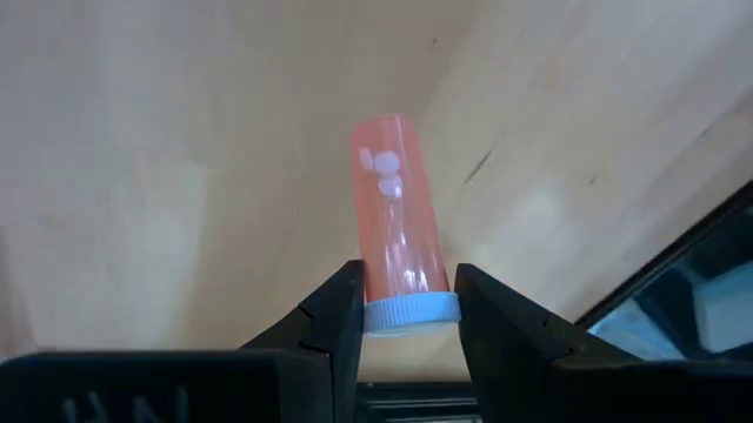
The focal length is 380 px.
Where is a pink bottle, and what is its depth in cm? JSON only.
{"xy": [412, 301], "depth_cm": 9.1}
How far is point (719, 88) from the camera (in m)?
0.228
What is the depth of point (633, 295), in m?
0.380
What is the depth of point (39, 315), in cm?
24.5
